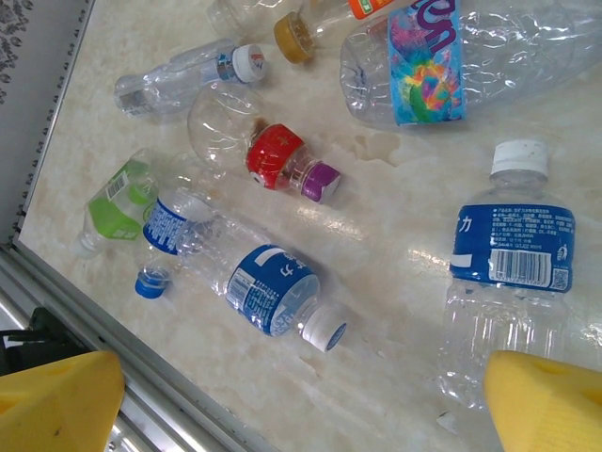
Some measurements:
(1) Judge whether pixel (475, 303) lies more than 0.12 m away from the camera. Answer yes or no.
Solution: yes
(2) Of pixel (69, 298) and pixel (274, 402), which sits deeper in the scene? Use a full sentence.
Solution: When pixel (69, 298) and pixel (274, 402) are compared by camera distance, the farther is pixel (69, 298).
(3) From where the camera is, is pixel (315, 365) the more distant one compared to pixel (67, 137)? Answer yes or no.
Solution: no
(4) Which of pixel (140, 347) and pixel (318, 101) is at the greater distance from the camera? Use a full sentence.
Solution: Comparing how far pixel (140, 347) and pixel (318, 101) are from the camera, the farther is pixel (140, 347).
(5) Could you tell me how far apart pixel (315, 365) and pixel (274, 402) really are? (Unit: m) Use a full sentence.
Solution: The distance separating pixel (315, 365) and pixel (274, 402) is roughly 0.055 m.
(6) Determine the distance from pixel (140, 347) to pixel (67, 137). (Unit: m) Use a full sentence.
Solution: The estimated distance from pixel (67, 137) to pixel (140, 347) is 0.340 m.
